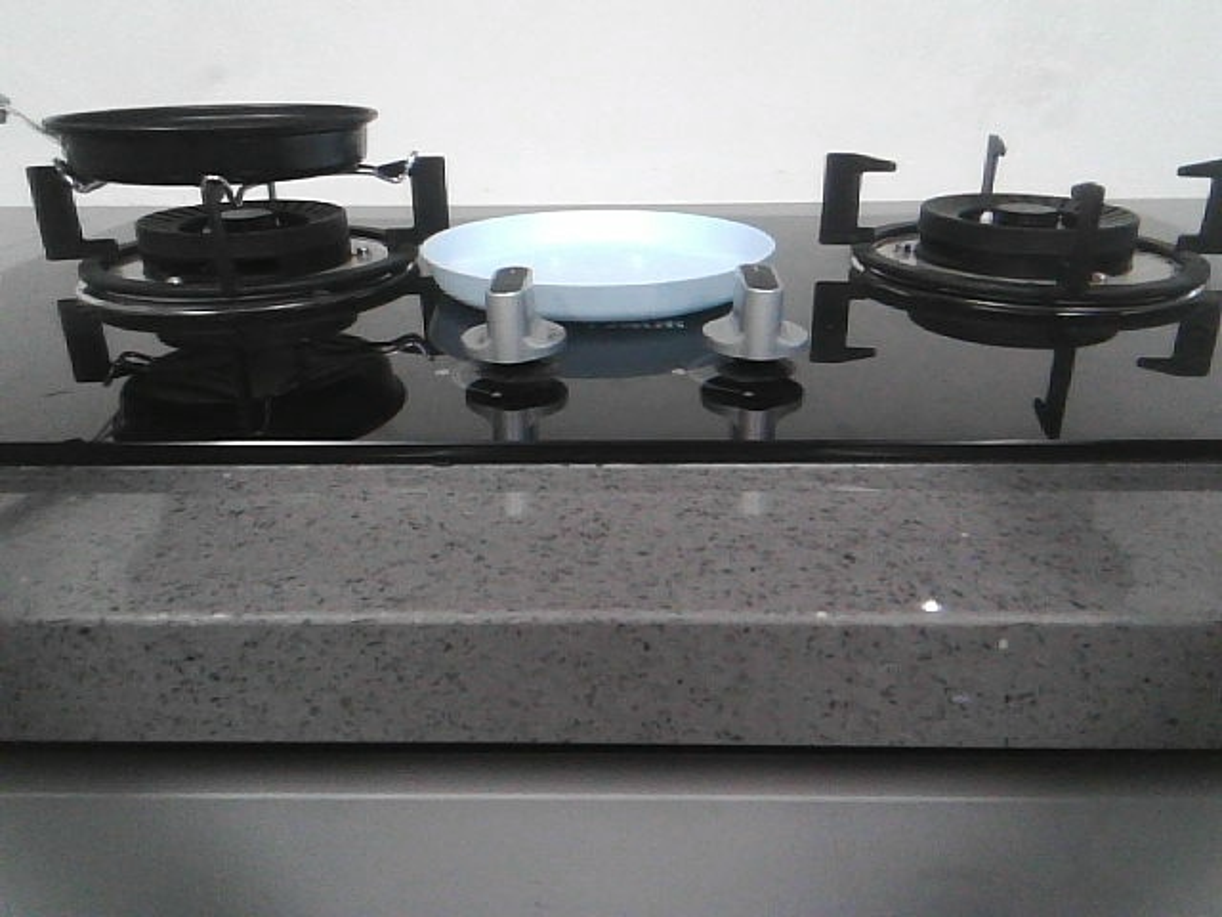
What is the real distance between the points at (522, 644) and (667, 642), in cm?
3.6
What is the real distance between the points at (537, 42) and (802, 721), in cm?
64.8
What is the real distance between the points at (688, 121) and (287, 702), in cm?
63.1
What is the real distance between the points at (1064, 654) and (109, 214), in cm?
81.9
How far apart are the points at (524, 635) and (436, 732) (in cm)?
3.9
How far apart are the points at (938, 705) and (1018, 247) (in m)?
0.309
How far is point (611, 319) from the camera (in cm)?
42.3
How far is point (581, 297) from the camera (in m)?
0.415
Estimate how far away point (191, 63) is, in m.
0.755
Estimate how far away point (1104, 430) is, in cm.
85.0
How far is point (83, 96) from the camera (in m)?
0.767
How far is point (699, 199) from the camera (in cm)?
78.3
